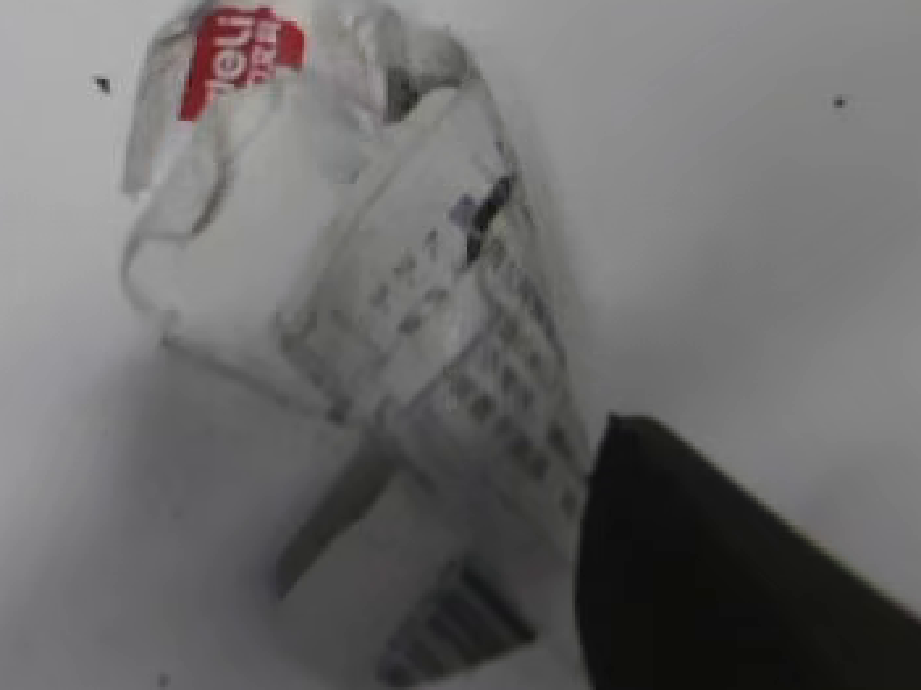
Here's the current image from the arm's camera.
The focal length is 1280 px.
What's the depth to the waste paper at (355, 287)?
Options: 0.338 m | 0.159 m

0.159 m

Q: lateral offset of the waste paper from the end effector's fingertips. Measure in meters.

Right by 0.012 m

